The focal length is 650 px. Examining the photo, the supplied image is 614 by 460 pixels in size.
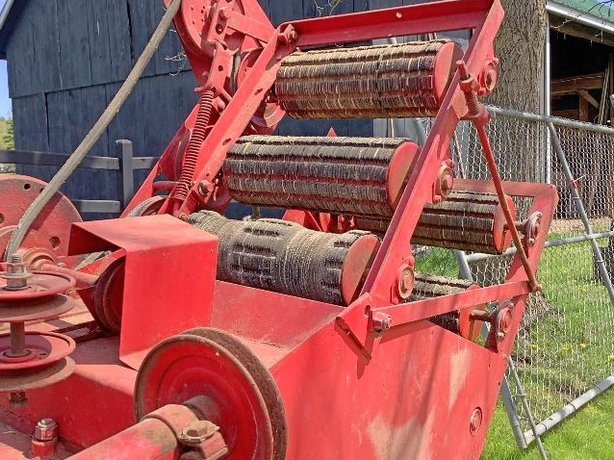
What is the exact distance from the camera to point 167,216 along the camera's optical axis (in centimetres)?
253

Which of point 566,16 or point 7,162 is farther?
point 566,16

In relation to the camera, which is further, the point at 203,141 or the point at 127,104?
the point at 127,104

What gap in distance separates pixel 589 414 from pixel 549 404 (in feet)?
0.87

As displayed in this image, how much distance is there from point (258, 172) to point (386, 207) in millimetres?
638

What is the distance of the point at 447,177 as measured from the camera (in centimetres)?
244

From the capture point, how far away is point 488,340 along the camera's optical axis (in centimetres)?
289

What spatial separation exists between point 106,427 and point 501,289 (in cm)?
167

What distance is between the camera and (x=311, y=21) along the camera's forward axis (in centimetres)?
317

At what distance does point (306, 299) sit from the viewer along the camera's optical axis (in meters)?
2.21

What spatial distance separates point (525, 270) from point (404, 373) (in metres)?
1.01

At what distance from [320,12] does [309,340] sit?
7.48 meters

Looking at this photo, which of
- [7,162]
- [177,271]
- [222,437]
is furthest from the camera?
[7,162]

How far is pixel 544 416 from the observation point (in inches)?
162

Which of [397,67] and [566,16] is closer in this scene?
[397,67]

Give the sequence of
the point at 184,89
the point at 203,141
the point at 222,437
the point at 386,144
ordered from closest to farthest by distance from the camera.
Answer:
the point at 222,437 → the point at 386,144 → the point at 203,141 → the point at 184,89

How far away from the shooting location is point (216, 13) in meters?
3.19

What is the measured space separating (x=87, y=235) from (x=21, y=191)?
0.77 metres

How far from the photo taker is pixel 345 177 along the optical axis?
2556mm

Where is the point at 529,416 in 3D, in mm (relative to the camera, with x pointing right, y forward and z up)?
(1221, 3559, -1020)

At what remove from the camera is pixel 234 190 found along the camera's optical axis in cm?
298

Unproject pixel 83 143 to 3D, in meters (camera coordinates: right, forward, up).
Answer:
(-0.80, 2.36, 0.31)

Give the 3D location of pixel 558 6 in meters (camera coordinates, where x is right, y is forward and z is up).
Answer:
(4.34, 11.05, 3.86)
